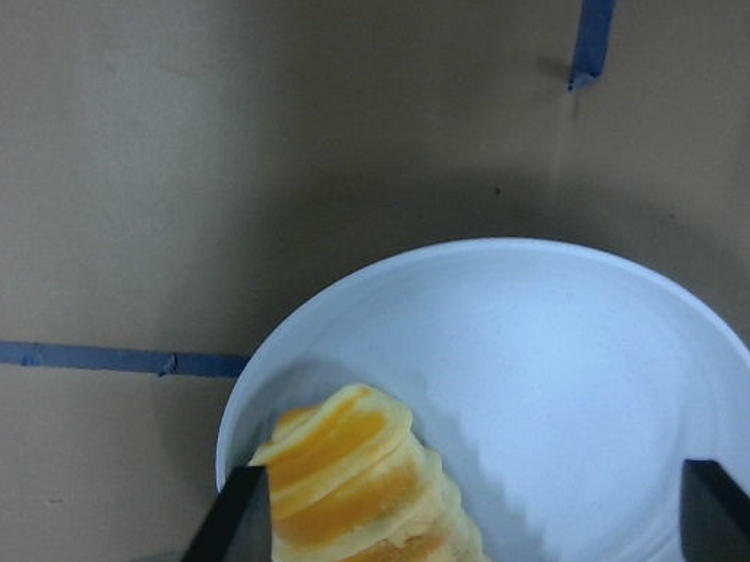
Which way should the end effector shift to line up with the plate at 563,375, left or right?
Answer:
For the plate at 563,375, it's right.
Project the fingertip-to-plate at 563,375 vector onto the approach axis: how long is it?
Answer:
About 8.8 cm, forward only.
